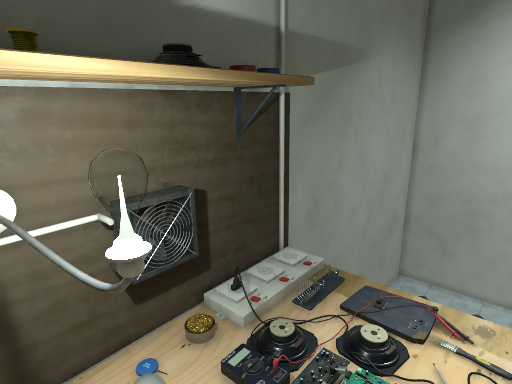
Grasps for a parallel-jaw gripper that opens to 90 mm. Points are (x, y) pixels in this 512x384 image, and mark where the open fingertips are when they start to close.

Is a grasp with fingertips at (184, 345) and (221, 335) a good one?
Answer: No

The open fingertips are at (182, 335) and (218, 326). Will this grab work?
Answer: Yes

